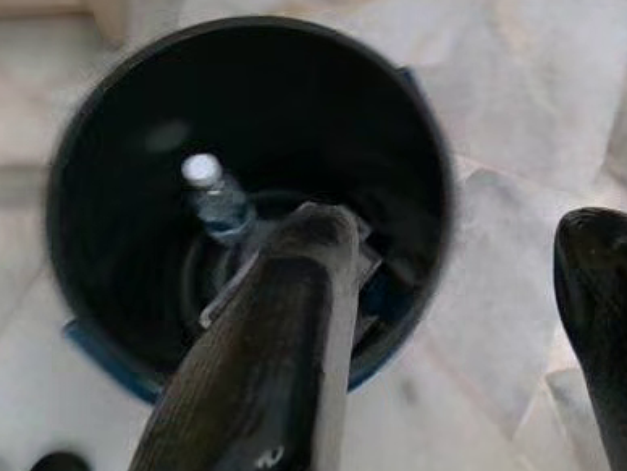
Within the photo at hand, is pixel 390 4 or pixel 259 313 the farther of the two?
pixel 390 4

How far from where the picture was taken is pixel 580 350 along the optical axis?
0.092m

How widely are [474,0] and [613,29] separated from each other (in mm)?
189

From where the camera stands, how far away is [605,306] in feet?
0.263

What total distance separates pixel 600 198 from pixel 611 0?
0.290m

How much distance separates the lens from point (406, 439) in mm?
688

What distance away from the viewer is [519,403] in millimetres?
695

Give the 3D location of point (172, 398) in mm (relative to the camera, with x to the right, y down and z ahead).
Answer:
(-13, 15, 65)

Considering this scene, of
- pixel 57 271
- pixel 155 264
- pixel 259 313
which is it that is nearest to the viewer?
pixel 259 313

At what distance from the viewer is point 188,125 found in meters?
0.589

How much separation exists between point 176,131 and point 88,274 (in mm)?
158

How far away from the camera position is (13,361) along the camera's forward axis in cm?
72.5

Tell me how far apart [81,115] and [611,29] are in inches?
27.06

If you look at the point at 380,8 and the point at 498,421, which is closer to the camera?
the point at 498,421

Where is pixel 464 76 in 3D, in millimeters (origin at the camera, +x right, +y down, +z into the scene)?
(194, -203, 812)

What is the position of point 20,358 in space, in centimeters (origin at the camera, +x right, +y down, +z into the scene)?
(-30.8, 12.8, 72.6)

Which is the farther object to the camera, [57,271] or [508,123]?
[508,123]

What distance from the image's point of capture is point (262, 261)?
0.076m

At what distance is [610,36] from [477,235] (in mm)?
340

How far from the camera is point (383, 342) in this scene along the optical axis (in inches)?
18.05

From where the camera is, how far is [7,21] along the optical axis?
86.2 cm

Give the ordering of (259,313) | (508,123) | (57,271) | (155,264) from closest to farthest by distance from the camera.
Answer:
(259,313)
(57,271)
(155,264)
(508,123)

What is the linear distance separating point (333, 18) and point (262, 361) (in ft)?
2.741
